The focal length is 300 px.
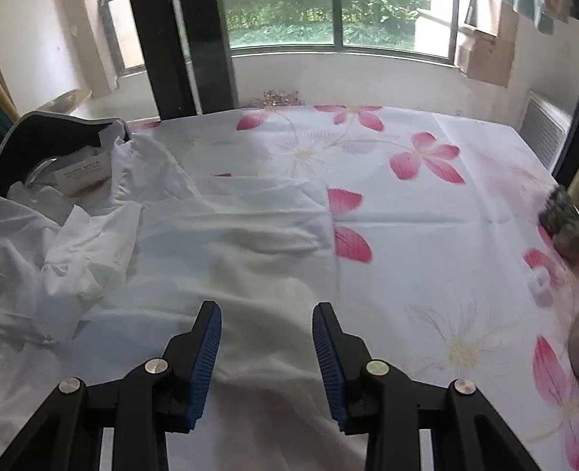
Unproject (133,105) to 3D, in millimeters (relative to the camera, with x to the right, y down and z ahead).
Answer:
(-1045, -892, 1704)

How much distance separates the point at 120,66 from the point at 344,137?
2.03m

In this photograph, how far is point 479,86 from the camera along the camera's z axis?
141.6 cm

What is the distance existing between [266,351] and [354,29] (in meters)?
1.83

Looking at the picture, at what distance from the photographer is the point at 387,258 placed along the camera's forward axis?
0.21 metres

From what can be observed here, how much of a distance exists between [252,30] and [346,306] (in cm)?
183.8

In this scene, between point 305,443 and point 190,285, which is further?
point 190,285

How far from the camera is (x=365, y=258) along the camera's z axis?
0.696 ft

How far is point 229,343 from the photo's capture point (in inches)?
6.62

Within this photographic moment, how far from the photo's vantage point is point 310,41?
151.3 cm

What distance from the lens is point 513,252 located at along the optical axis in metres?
0.20

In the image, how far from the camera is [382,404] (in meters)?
0.07

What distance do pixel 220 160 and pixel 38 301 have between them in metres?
0.24

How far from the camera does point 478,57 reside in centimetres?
124.2

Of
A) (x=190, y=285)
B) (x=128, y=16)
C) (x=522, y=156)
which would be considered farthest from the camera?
(x=128, y=16)

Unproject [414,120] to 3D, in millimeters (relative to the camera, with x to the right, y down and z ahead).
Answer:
(168, -151, 354)

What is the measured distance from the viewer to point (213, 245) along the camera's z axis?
23.0 cm

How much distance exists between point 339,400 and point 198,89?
48.1 centimetres

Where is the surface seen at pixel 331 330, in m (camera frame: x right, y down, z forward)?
(0.015, 0.033, 0.100)

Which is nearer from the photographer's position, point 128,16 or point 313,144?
point 313,144

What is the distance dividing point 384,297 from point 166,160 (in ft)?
0.81

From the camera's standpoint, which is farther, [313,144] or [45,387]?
[313,144]

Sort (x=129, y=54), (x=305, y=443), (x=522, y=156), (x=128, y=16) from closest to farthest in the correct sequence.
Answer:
(x=305, y=443), (x=522, y=156), (x=128, y=16), (x=129, y=54)
